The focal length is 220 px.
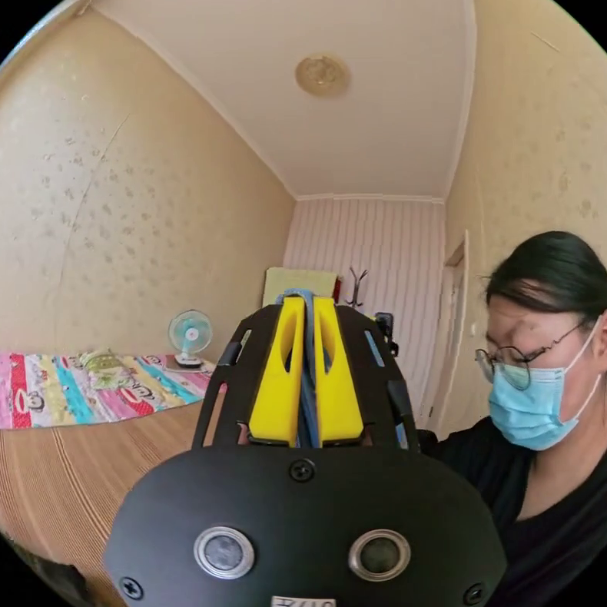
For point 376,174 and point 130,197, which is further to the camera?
point 376,174

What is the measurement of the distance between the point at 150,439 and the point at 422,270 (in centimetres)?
315.6

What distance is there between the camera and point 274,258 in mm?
3154

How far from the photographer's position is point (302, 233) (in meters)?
3.269

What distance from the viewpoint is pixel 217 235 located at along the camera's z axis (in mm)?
2180

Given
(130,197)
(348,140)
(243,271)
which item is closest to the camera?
(130,197)

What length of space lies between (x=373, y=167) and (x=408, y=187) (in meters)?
0.618

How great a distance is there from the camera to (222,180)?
2057 mm

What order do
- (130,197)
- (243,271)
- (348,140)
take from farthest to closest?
(243,271) > (348,140) > (130,197)

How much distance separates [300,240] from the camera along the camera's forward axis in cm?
326.8

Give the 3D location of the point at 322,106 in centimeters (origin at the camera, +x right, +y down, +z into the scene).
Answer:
(15.7, -183.6, 151.3)

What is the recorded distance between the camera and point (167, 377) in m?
1.407

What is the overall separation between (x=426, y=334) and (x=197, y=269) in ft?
9.389

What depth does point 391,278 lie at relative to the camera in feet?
9.007

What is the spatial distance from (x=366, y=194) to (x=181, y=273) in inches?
107.10

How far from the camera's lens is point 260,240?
280.5cm

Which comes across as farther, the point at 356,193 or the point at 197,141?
the point at 356,193

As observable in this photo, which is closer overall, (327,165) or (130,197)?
(130,197)

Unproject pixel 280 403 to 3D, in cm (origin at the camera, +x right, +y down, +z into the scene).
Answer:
(-0.8, 3.4, 6.9)

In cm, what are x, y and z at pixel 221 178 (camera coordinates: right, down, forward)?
(-90.4, -135.5, 204.4)

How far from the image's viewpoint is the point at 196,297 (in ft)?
6.801

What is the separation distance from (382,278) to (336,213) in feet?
3.975

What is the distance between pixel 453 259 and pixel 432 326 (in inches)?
36.25
